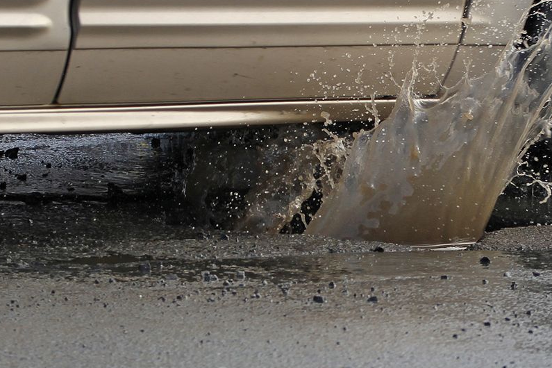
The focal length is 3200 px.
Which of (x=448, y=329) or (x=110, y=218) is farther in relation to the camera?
(x=110, y=218)

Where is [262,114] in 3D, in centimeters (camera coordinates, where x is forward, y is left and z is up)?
(934, 4, 20)

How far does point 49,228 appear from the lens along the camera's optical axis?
31.0ft

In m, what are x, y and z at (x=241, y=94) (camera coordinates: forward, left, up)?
(9.22, 0.10, 0.26)

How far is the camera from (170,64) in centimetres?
893

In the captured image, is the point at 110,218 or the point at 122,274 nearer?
the point at 122,274

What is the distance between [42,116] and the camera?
8770 mm

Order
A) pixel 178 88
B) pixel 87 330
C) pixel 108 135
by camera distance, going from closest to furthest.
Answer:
pixel 87 330 → pixel 178 88 → pixel 108 135

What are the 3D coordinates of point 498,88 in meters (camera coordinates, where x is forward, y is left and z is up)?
(9.54, -0.66, 0.28)

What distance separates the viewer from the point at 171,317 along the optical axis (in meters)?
7.47

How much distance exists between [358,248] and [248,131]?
1407 millimetres

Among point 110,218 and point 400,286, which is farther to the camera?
point 110,218

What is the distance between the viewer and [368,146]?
9.57 meters

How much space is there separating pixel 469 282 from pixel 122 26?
4.13 ft

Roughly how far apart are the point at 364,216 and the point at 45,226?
965mm

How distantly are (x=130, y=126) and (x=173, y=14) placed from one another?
353mm

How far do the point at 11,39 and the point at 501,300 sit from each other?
5.14ft

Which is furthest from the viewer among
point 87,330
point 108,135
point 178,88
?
point 108,135

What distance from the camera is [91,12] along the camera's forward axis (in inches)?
340

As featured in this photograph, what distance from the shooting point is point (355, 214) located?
9292 millimetres

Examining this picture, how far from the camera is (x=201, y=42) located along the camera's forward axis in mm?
8937

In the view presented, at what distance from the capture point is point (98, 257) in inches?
342

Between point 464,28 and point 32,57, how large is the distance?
4.97 ft
